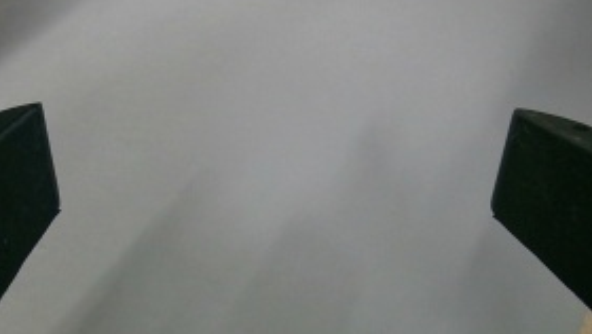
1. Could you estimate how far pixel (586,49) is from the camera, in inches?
Approximately 7 inches
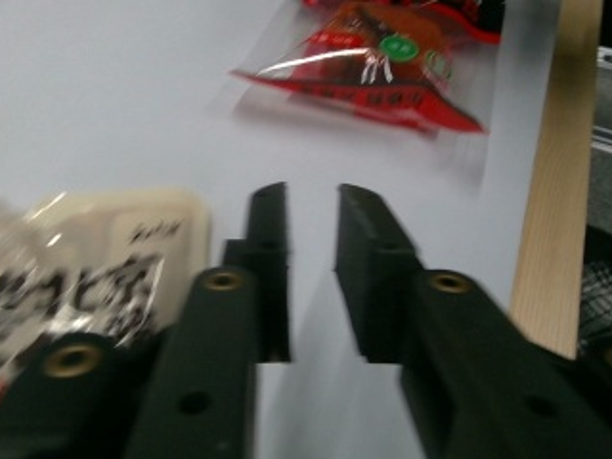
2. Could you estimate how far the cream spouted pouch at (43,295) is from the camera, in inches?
Approximately 5 inches
